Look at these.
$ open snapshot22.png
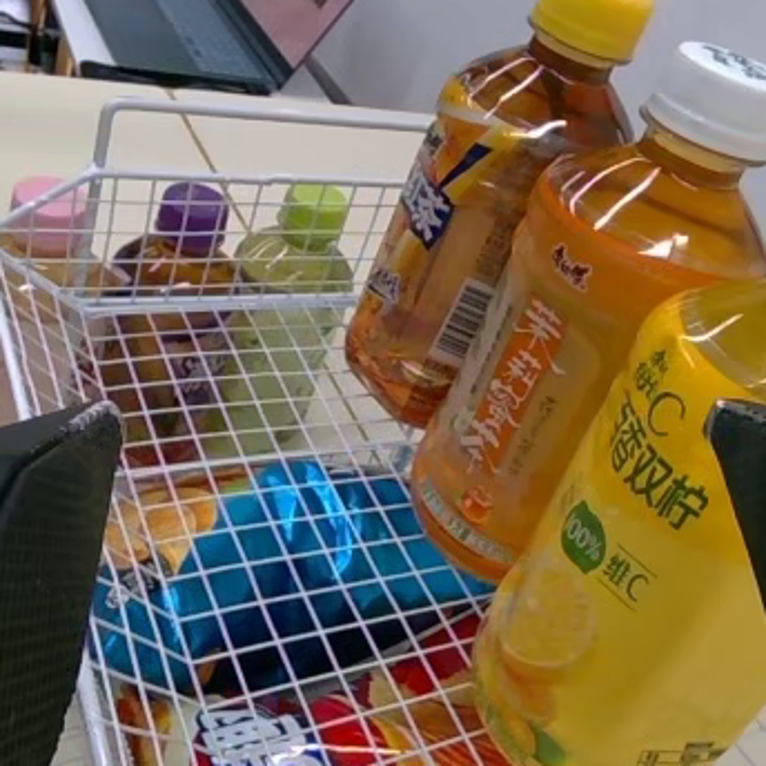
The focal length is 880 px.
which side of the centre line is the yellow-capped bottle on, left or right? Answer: right
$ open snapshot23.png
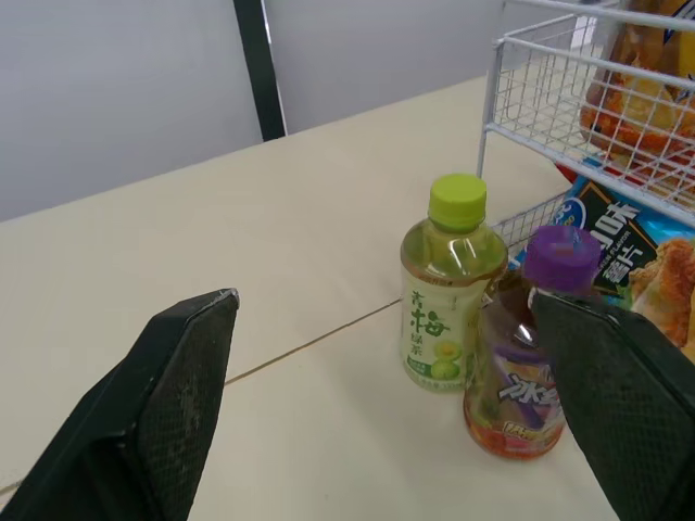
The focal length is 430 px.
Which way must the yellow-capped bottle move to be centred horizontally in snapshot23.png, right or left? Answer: left
